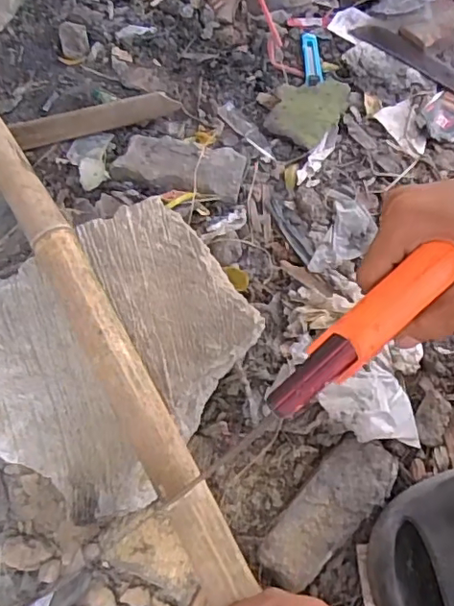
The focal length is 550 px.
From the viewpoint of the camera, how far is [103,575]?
548mm

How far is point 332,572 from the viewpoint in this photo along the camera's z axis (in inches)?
20.71

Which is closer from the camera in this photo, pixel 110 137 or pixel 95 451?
pixel 95 451

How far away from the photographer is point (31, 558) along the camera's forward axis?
0.561 meters

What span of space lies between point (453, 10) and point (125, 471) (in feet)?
2.529

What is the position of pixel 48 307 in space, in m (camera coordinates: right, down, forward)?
(-0.181, 0.004, 0.571)

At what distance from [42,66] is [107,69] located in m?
0.092

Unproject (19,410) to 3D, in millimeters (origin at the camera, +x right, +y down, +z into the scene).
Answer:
(-193, 99, 535)

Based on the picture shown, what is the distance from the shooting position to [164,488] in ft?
1.565

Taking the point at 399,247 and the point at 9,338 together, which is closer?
the point at 399,247

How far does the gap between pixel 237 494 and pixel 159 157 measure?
0.404 m

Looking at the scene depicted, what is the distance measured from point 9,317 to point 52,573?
0.251m

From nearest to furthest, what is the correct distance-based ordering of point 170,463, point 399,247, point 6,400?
1. point 399,247
2. point 170,463
3. point 6,400

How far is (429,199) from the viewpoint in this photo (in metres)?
0.308

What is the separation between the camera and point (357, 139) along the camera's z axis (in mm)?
717

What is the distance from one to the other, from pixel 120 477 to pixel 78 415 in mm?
71

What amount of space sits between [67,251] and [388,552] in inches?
15.77

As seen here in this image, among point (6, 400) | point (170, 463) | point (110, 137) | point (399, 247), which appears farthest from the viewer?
point (110, 137)

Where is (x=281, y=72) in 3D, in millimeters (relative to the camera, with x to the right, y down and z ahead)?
(80, -336, 776)

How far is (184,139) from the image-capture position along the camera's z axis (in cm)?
70.3

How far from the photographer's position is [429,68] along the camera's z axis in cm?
75.3

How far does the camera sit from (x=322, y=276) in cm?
62.9

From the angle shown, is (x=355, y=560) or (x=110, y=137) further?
(x=110, y=137)
